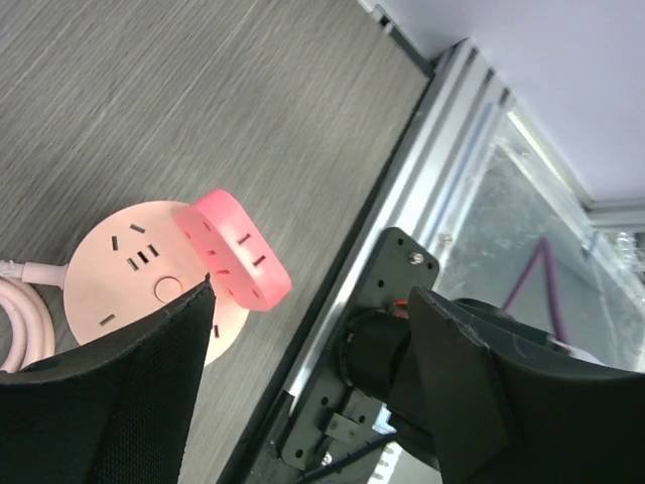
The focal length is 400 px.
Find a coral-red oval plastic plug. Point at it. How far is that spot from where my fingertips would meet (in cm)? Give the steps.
Where the fingertips would meet: at (314, 292), depth ≈ 14.9 cm
Coral-red oval plastic plug: at (234, 250), depth ≈ 18.1 cm
Ahead = object depth - fingertip depth = 18.1 - 14.9 = 3.2 cm
Right of the fingertips ≈ -3.7 cm
Down from the fingertips ≈ -1.5 cm
Straight-line distance = sqrt(ahead^2 + right^2 + down^2) = sqrt(3.2^2 + (-3.7)^2 + (-1.5)^2) = 5.1 cm
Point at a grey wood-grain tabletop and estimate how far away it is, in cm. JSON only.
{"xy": [202, 101], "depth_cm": 26.0}
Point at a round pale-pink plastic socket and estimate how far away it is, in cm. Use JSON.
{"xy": [111, 277], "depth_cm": 20.6}
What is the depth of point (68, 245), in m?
0.221
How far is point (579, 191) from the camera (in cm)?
49.2
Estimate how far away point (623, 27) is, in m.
0.321
